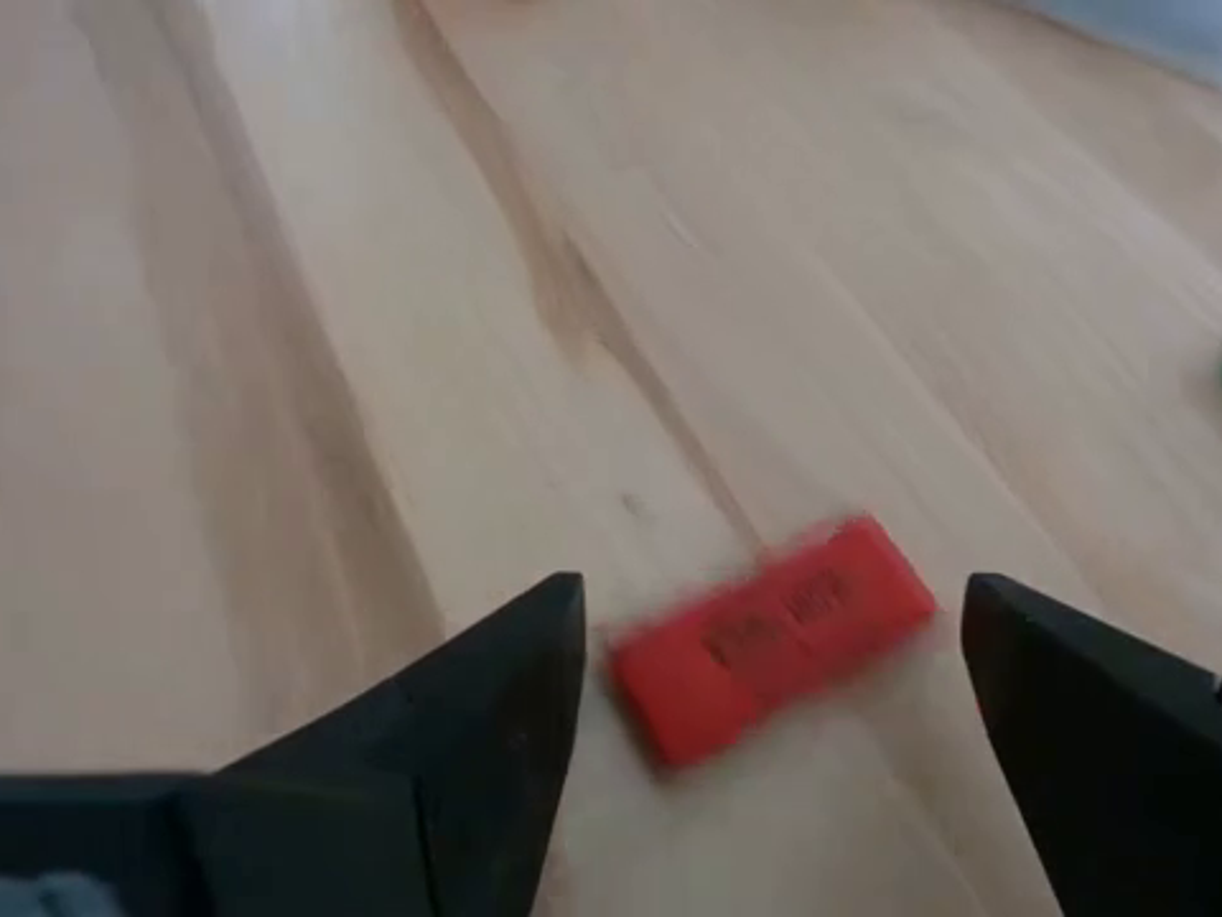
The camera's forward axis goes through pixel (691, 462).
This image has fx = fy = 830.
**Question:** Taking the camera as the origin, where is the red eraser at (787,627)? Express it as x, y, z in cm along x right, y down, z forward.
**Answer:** (1.3, 2.3, 11.5)

